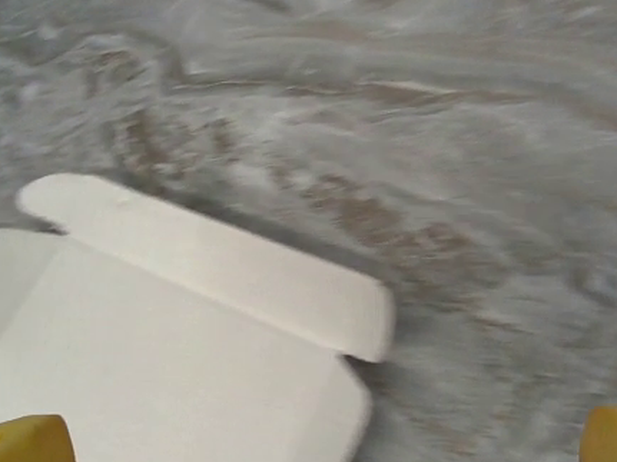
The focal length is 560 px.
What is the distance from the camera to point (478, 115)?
0.327 m

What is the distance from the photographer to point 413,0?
15.26 inches

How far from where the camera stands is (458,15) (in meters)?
0.371

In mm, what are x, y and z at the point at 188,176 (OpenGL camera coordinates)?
(-76, 34, -356)

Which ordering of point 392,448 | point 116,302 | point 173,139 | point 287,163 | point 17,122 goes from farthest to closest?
point 17,122 → point 173,139 → point 287,163 → point 116,302 → point 392,448

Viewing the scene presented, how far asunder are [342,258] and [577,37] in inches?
7.96

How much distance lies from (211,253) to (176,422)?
3.50 inches

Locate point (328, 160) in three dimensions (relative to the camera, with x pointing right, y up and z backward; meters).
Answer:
(0.012, 0.042, -0.336)

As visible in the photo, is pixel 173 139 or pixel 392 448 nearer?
pixel 392 448

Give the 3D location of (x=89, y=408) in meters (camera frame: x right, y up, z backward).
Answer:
(-0.114, -0.092, -0.292)

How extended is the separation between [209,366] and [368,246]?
4.09 inches

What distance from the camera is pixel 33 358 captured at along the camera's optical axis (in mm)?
315

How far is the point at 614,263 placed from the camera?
265 mm

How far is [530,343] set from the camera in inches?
10.08

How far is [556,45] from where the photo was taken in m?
0.339

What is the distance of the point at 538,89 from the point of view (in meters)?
0.326

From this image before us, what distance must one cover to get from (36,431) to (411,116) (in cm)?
29.0

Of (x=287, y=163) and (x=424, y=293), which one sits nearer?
(x=424, y=293)

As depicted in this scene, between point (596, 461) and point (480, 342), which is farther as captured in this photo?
point (480, 342)

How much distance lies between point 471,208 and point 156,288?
180 millimetres

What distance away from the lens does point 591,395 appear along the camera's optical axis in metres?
0.239

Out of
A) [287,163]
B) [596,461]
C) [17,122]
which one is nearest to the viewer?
[596,461]

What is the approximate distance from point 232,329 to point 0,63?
33.4 cm
